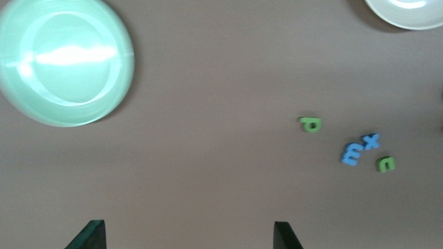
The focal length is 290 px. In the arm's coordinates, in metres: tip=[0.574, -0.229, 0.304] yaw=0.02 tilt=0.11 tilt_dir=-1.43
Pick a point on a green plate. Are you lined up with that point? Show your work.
Green plate: pixel (60, 56)
Where the gripper would land: (198, 129)
Offset right in the picture ≈ -0.208 m
Offset up in the picture ≈ 0.120 m
Picture right, in the arm's axes = (cos(yaw), sin(yaw)) = (cos(0.02), sin(0.02)) = (1.000, 0.020)
Picture up, in the arm's axes = (-sin(yaw), cos(yaw)) = (-0.020, 1.000)
Move = offset right · picture right + offset up · picture up = -0.208 · (1.000, 0.020) + 0.120 · (-0.020, 1.000) = (-0.210, 0.116) m
Goal = tip + move = (0.574, -0.229) + (-0.210, 0.116) = (0.364, -0.113) m
Length of the move = √((-0.210)² + 0.116²) = 0.240 m
Lined up (within 0.02 m)? 0.240 ≥ 0.02, so no
